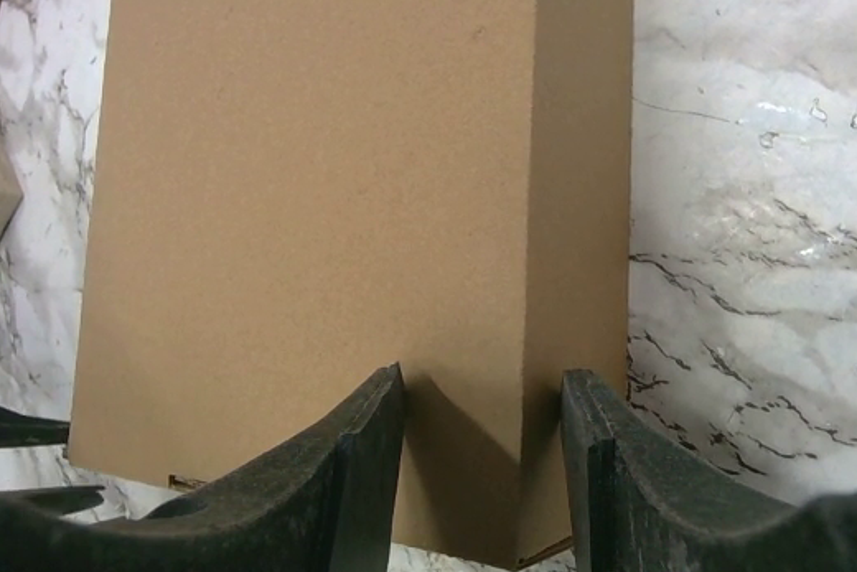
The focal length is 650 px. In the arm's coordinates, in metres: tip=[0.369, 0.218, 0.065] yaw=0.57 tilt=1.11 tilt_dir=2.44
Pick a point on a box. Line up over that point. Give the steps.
Box: pixel (4, 196)
Spot straight below the gripper: (484, 379)
Offset right in the image ≈ -0.386 m
Offset up in the image ≈ 0.122 m
Image right, in the arm's axes = (cos(yaw), sin(yaw)) = (cos(0.57), sin(0.57)) = (0.842, 0.540)
Image up, in the arm's axes = (-sin(yaw), cos(yaw)) = (-0.540, 0.842)
Move = offset right × image right + offset up × image up = -0.386 × (0.842, 0.540) + 0.122 × (-0.540, 0.842) = (-0.391, -0.106) m
Goal = tip + move = (0.369, 0.218) + (-0.391, -0.106) = (-0.022, 0.112) m
Distance to move = √((-0.391)² + (-0.106)²) = 0.405 m
Lined up already (within 0.02 m)? 0.405 ≥ 0.02, so no
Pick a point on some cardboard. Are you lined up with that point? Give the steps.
Cardboard: pixel (363, 157)
Spot straight below the gripper: (484, 379)
Offset right in the image ≈ -0.030 m
Offset up in the image ≈ 0.056 m
Image right, in the arm's axes = (cos(yaw), sin(yaw)) = (cos(0.57), sin(0.57)) = (0.842, 0.540)
Image up, in the arm's axes = (-sin(yaw), cos(yaw)) = (-0.540, 0.842)
Move = offset right × image right + offset up × image up = -0.030 × (0.842, 0.540) + 0.056 × (-0.540, 0.842) = (-0.056, 0.031) m
Goal = tip + move = (0.369, 0.218) + (-0.056, 0.031) = (0.313, 0.249) m
Distance to move = √((-0.056)² + 0.031²) = 0.064 m
Lined up (within 0.02 m)? 0.064 ≥ 0.02, so no
